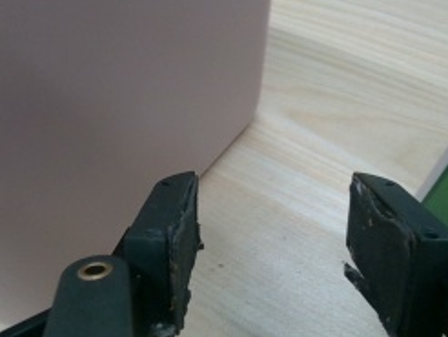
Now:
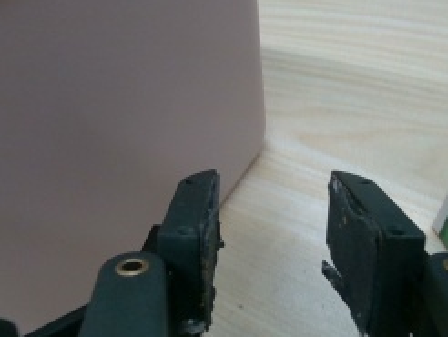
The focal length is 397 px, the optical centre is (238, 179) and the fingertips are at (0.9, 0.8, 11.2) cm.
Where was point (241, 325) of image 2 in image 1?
[220, 282]
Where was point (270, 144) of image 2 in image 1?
[260, 117]
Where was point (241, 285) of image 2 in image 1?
[222, 246]
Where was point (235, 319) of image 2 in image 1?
[215, 277]
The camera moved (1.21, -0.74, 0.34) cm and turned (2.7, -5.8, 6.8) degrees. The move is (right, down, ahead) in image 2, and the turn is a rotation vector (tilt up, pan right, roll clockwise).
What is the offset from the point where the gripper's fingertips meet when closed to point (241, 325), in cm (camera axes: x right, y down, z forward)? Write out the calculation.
In image 1: (220, 282)
Lens distortion: small
Corrected for the turn = (220, 282) rotated by (-2.7, 5.8, -6.8) degrees = (274, 301)
Shift in x = 274 - 241 = 33 px
Pixels from centre = 274 - 238 = 36 px
Depth = (focal length * move right - pixels from centre * move ahead) / shift = (397 * 1.21 - 36 * 0.34) / 33 = (480.37 - 12.24) / 33 = 468.13 / 33 = 14.2 cm
Right of the camera = (x - centre x) * depth / focal length = (241 - 238) * 14.2 / 397 = 0.1 cm
Down from the camera = (y - centre y) * depth / focal length = (325 - 179) * 14.2 / 397 = 5.2 cm
From the fingertips = (right, down, depth) - fingertips = (0.1, 5.2, 14.2) - (0.9, 0.8, 11.2) = (-0.8, 4.4, 3.0) cm
Between the fingers? no
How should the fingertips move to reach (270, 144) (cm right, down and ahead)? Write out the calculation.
In image 1: (260, 117)
Lens distortion: small
Corrected for the turn = (260, 117) rotated by (-2.7, 5.8, -6.8) degrees = (294, 131)
Shift in x = 294 - 270 = 24 px
Pixels from centre = 294 - 238 = 56 px
Depth = (focal length * move right - pixels from centre * move ahead) / shift = (397 * 1.21 - 56 * 0.34) / 24 = (480.37 - 19.04) / 24 = 461.33 / 24 = 19.2 cm
Right of the camera = (x - centre x) * depth / focal length = (270 - 238) * 19.2 / 397 = 1.5 cm
Down from the camera = (y - centre y) * depth / focal length = (144 - 179) * 19.2 / 397 = -1.7 cm
From the fingertips = (right, down, depth) - fingertips = (1.5, -1.7, 19.2) - (0.9, 0.8, 11.2) = (0.6, -2.5, 8.0) cm
Between the fingers? no
